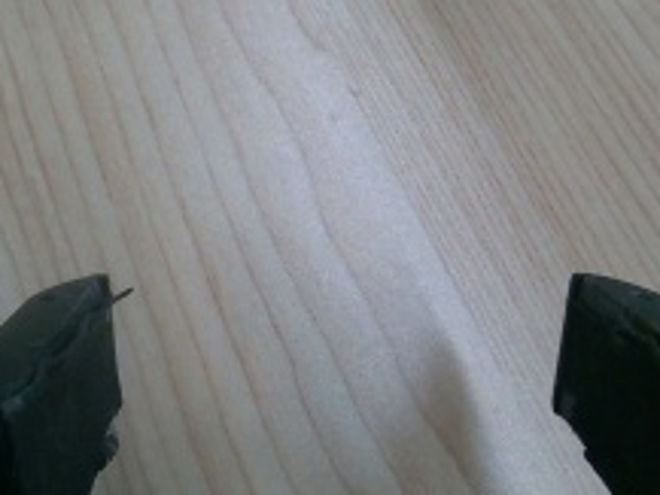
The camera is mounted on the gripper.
the surface at (637, 280) depth (cm) ... 15
the surface at (472, 402) observed depth (cm) ... 14
camera-to-surface at (165, 50) distance (cm) ... 16
the surface at (229, 305) depth (from camera) (cm) ... 14
